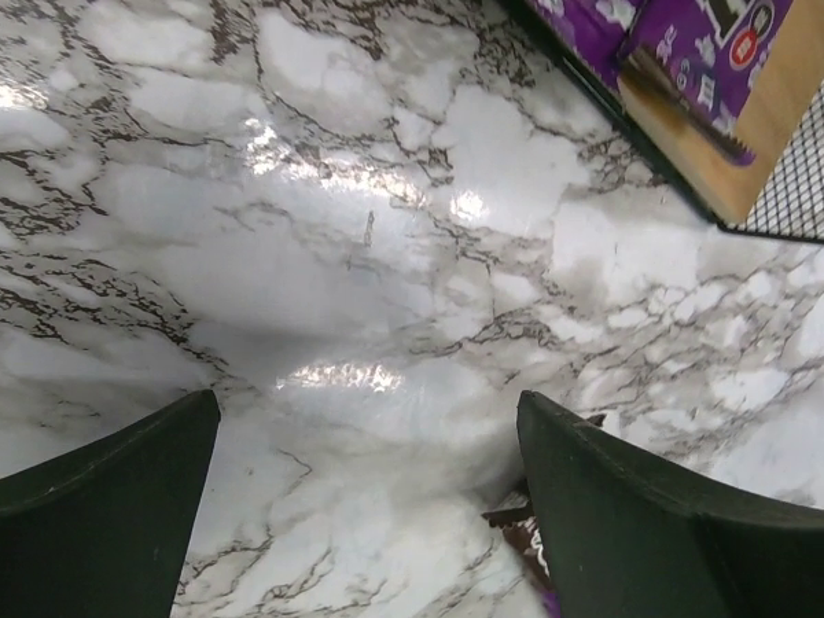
If I wanted my jaws lined up with the wooden board near (791, 76), how far would I slide sideways? A rough figure will do. Write numbers in words.

right by sixteen centimetres

